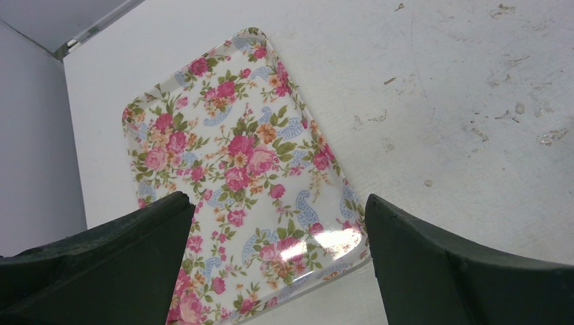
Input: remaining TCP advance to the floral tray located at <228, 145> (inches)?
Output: Around 5.6 inches.
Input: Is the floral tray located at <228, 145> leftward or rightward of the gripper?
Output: Left.
